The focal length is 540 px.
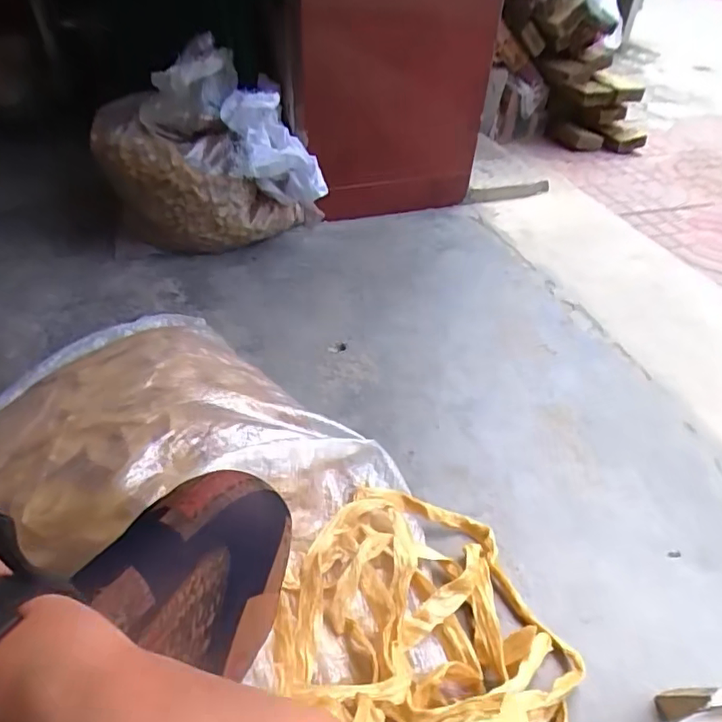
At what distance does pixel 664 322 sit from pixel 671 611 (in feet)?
2.504

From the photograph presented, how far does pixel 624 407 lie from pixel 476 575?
51.0 cm

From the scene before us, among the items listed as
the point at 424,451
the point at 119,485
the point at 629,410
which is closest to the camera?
the point at 119,485

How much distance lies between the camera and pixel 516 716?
46.3 cm

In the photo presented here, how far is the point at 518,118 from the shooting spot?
7.517 ft

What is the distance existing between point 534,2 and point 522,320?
1.338 meters

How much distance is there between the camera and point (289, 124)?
1.362 metres

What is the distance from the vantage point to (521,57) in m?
2.049

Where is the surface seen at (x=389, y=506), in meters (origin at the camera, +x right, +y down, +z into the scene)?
(0.041, 0.205, 0.762)

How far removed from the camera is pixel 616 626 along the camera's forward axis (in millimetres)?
723

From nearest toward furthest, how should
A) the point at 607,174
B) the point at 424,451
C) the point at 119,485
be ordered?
1. the point at 119,485
2. the point at 424,451
3. the point at 607,174

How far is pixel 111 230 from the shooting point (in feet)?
4.779

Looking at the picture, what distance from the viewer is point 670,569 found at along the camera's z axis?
2.552 ft

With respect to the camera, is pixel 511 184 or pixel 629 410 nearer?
pixel 629 410

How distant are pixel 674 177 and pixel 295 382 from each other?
1771 mm

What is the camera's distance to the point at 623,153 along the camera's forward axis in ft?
7.028

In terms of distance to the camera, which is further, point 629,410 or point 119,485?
point 629,410

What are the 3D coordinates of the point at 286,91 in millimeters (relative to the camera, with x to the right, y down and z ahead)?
(-170, -612, 1226)

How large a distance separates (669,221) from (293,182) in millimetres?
1210

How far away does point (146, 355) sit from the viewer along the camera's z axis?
0.843 metres

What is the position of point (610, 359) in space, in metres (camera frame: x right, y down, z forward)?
(0.528, -0.002, 1.139)

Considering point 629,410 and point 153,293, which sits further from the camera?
point 153,293

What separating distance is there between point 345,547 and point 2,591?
1.696 feet
